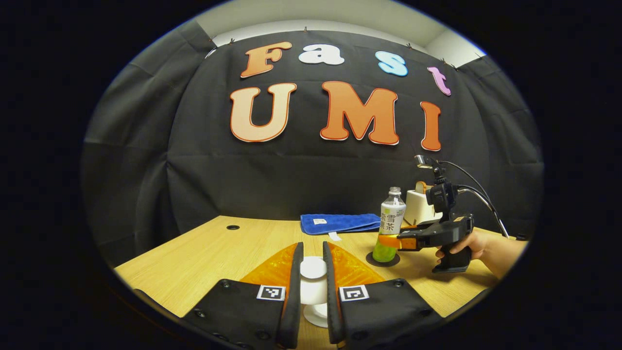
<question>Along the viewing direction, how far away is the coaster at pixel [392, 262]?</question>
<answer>Maybe 0.310 meters.</answer>
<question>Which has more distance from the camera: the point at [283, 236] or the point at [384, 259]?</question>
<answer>The point at [283, 236], it's more distant.</answer>
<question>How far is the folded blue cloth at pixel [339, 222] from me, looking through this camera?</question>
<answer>Its depth is about 0.589 meters.</answer>
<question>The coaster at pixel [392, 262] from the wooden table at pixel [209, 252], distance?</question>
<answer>approx 0.493 meters</answer>
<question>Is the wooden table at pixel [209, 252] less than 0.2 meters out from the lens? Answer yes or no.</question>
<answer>no</answer>
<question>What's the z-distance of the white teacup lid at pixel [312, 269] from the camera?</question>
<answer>Its depth is about 0.098 meters.</answer>
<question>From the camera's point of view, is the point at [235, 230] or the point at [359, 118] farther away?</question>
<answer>The point at [359, 118] is more distant.</answer>
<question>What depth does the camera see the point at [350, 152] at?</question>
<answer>Approximately 0.622 meters.</answer>
